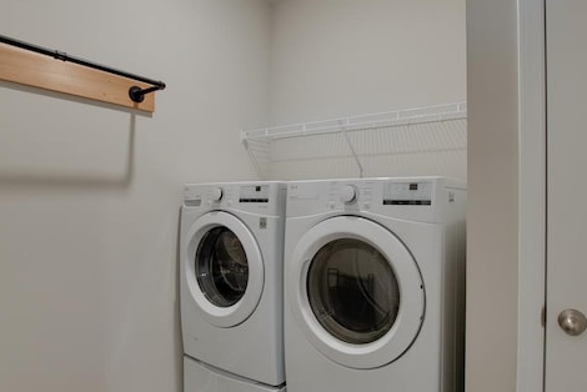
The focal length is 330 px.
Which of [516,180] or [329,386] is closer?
[516,180]

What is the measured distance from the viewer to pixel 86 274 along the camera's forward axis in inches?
61.1

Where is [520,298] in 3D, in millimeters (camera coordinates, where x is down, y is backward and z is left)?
(296, -898, -651)

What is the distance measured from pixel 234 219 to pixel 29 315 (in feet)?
2.88

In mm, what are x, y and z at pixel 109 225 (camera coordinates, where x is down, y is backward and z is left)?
(142, -1631, 856)

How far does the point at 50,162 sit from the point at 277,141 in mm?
1412

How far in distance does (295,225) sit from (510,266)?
0.79 meters

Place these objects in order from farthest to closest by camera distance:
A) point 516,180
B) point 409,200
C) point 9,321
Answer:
point 9,321
point 409,200
point 516,180

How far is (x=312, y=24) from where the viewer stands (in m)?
2.38

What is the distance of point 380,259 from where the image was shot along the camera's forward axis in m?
1.24

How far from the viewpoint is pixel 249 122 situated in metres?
2.40

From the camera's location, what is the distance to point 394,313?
3.93ft

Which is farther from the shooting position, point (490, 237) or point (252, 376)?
point (252, 376)

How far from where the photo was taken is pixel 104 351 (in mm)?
1592

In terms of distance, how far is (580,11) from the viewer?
2.90ft

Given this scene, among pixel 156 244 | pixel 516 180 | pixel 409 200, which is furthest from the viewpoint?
pixel 156 244

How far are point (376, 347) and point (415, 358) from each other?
138 millimetres

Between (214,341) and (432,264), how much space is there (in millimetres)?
1159

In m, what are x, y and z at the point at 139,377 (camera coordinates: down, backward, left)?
(0.92, -1.70, 0.77)

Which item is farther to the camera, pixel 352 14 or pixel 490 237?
pixel 352 14

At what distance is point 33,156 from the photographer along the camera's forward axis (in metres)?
1.43

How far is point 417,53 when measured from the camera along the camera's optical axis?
6.27 feet

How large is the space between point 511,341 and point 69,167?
69.9 inches
